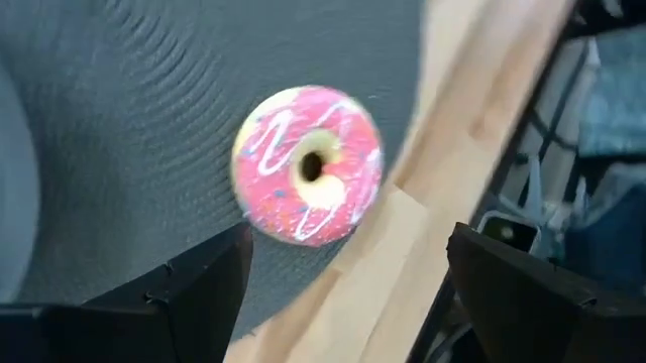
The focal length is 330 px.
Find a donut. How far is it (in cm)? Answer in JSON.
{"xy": [307, 164], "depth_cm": 15.5}
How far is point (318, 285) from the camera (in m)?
0.201
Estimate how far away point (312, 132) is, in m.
0.150
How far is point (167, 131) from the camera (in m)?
0.146
